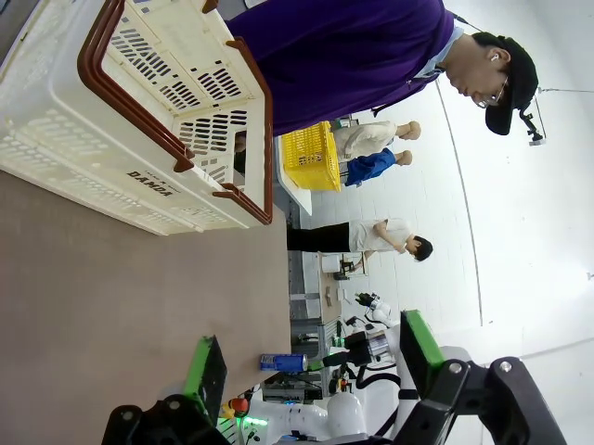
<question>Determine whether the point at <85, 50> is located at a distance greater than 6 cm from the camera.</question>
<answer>Yes.</answer>
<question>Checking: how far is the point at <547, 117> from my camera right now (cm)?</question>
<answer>283.2</answer>
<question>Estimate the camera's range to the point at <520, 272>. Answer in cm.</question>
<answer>286.2</answer>
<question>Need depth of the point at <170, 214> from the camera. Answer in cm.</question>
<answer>38.3</answer>
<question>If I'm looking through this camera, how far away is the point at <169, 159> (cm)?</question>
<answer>25.4</answer>
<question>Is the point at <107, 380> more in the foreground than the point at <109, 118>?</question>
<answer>No.</answer>
